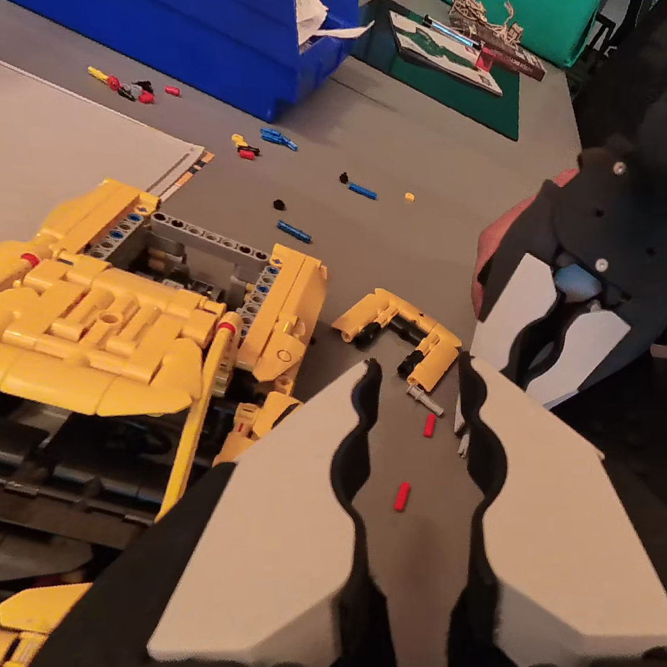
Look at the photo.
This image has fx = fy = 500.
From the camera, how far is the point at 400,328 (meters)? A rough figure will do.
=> That's 0.32m.
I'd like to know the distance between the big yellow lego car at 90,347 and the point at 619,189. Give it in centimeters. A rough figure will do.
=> Around 22cm, point to point.
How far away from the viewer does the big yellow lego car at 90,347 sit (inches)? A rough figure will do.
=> Its depth is about 7in.
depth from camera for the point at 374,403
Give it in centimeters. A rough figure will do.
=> About 12cm.
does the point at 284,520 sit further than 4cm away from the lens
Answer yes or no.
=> yes
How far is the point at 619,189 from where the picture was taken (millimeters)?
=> Around 219mm.
